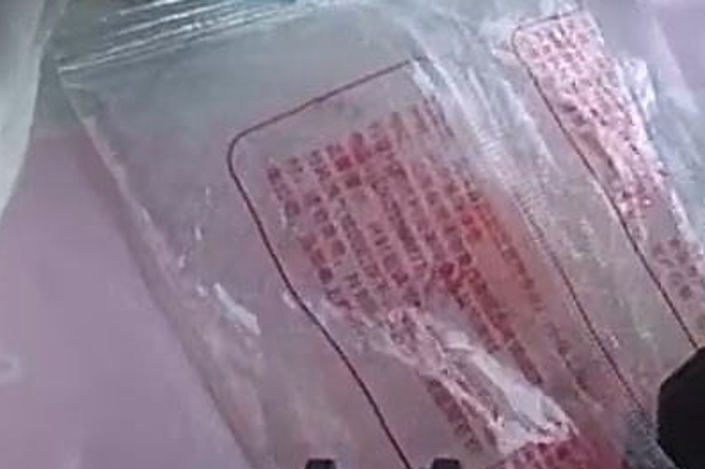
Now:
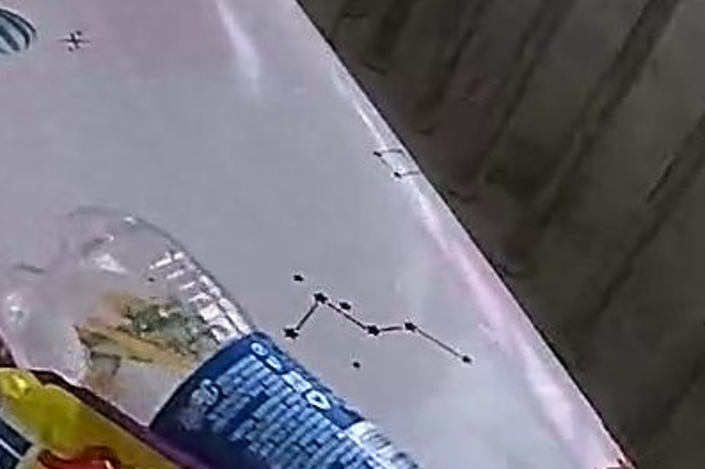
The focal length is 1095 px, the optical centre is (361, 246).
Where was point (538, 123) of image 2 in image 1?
out of view
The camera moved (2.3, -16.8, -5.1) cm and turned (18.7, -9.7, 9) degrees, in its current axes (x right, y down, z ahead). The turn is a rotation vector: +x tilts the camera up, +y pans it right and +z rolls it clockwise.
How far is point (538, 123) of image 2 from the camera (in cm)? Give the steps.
Same point in image 1: out of view, so can't triangulate
Estimated depth ≈ 133.4 cm
